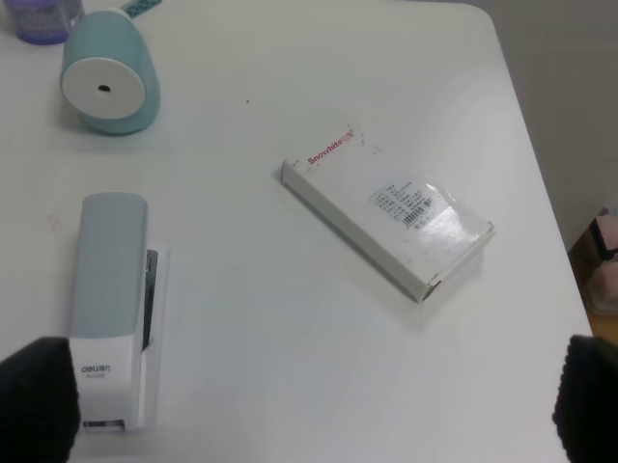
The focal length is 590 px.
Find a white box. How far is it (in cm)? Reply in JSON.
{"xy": [419, 233], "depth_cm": 42.3}
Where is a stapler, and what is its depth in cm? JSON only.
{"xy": [119, 298], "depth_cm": 34.3}
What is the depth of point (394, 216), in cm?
43.2
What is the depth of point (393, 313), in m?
0.420
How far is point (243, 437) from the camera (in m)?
0.362
